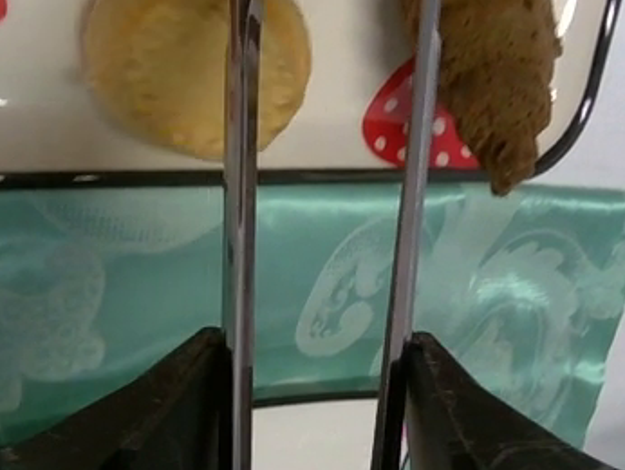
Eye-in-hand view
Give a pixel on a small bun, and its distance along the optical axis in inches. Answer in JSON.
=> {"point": [192, 53], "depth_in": 8}
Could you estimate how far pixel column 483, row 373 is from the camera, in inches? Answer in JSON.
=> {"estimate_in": 15}
